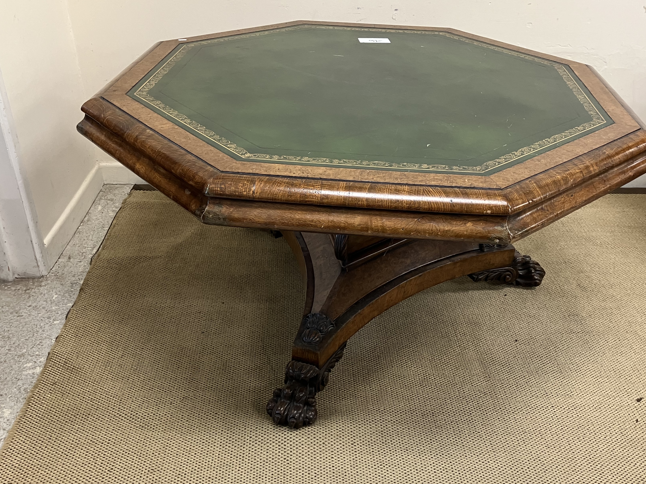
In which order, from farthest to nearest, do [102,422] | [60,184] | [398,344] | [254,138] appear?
[60,184], [398,344], [102,422], [254,138]

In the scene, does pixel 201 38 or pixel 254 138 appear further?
pixel 201 38

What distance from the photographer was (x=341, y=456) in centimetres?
158

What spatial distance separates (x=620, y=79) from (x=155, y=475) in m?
2.46

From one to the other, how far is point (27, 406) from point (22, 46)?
4.01 ft

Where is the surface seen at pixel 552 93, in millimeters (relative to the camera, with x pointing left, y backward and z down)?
(-636, -1701, -412)

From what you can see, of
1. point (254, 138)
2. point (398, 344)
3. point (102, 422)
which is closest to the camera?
point (254, 138)

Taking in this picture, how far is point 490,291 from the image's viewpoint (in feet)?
7.35

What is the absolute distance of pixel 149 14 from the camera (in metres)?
2.56

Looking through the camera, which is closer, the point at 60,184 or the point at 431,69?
the point at 431,69

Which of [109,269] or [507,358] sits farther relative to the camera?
[109,269]

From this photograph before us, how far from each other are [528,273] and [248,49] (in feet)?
4.09

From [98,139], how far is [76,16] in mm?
1334

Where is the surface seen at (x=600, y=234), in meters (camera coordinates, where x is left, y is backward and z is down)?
(-1.18, -2.57, -0.03)

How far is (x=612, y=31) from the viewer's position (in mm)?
2595

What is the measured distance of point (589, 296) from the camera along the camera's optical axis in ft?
7.24

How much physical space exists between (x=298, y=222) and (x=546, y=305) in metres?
1.29

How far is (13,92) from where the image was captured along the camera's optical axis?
210cm

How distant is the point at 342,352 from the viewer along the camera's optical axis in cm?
174

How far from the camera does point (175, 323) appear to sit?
6.69 feet

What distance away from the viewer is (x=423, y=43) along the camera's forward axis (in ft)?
6.85

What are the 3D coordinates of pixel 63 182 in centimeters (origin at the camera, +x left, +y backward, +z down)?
(102, -249, -23)

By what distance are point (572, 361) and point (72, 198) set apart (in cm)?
200
